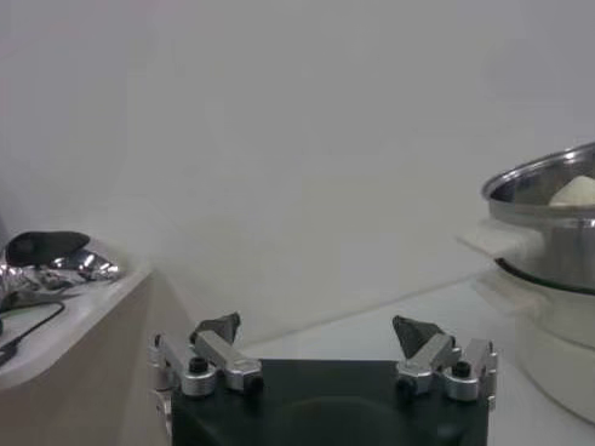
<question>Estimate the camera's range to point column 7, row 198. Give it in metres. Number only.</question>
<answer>0.684</answer>
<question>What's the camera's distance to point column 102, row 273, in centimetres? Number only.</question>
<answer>64.8</answer>
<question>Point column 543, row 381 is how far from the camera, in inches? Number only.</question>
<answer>15.8</answer>
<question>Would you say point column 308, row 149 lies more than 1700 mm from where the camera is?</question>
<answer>no</answer>
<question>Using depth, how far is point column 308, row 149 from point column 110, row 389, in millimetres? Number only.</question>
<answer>587</answer>
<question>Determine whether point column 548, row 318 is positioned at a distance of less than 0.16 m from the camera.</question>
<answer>no</answer>
